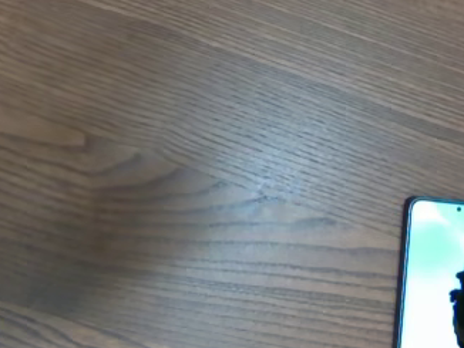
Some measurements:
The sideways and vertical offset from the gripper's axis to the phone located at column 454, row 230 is 17.7 centimeters right and 13.9 centimeters down.
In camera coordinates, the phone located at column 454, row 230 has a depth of 33.3 centimeters.
